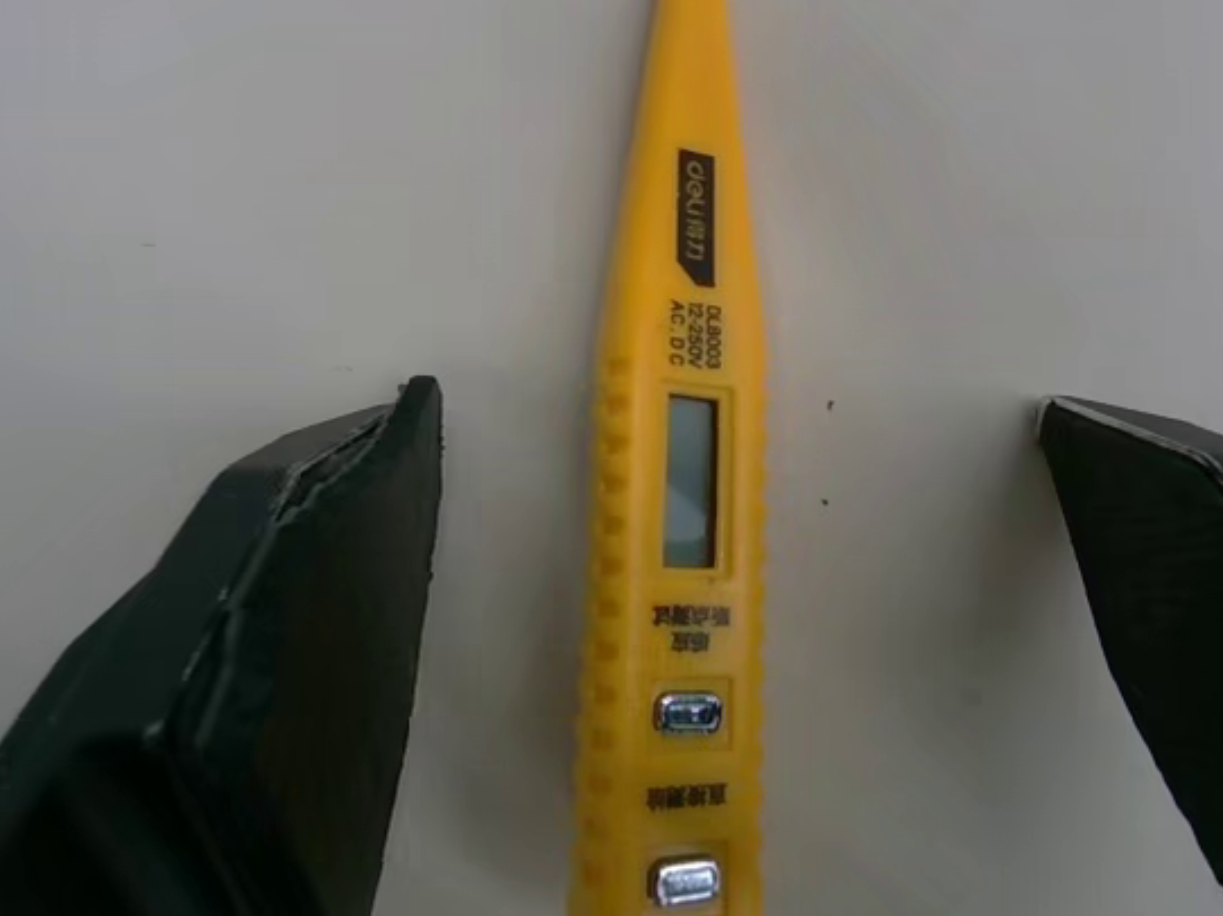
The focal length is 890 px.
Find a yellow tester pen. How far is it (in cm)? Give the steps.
Position in the image: (679, 525)
Edge pixels: (599, 391), (764, 392)
Apparent size = sqrt((764 - 599)^2 + (392 - 391)^2) = 165 px
Real size ≈ 1.7 cm
Depth = focal length * real size / apparent size = 890 * 1.7 / 165 = 9.2 cm
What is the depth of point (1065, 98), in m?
0.11
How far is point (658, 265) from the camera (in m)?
0.09
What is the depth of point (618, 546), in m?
0.09
